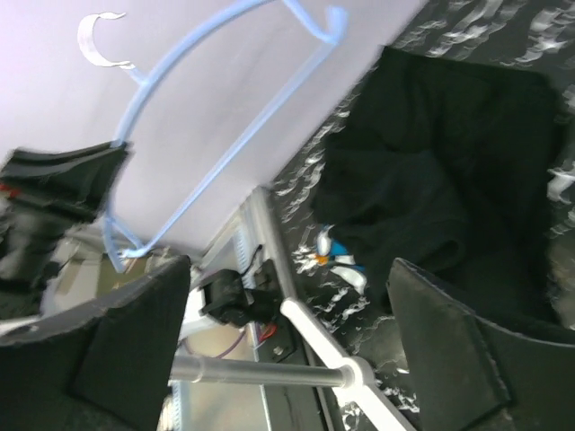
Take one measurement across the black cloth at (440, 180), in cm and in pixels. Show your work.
True size ≈ 29.8 cm
Opposite edges: (323, 169), (545, 191)
Apparent size = √((545 - 323)² + (191 - 169)²) = 223 px
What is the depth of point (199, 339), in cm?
88.1
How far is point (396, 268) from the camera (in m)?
0.14
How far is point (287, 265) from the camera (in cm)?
69.5
